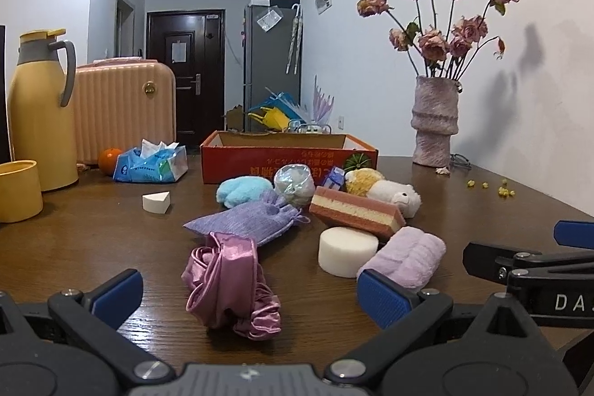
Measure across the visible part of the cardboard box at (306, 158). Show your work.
Physical span ~ 32.0 cm
Edge pixels: (201, 157), (377, 159)
Span in the image = sqrt((377 - 201)**2 + (159 - 157)**2) = 176 px
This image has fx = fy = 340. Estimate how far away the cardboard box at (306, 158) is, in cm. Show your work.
Depth = focal length * physical span / span in the image = 340 * 32.0 / 176 = 61.8 cm
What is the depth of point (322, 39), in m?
2.40
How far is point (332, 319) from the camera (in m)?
0.25
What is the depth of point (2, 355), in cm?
5.1
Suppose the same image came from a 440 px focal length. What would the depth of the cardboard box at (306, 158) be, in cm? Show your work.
Depth = focal length * physical span / span in the image = 440 * 32.0 / 176 = 80.0 cm
